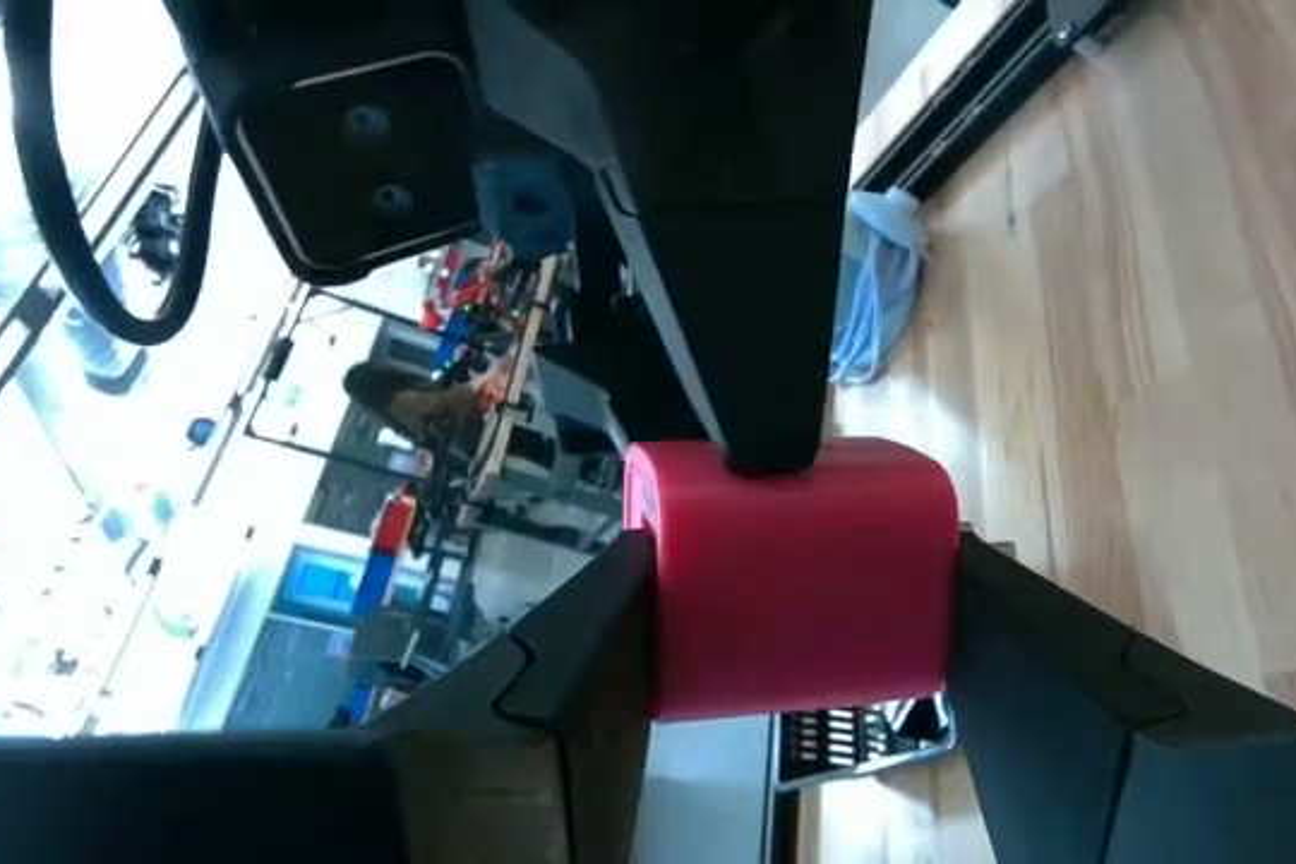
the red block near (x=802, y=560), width 1.4 inches
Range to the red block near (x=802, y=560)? 3.5 inches
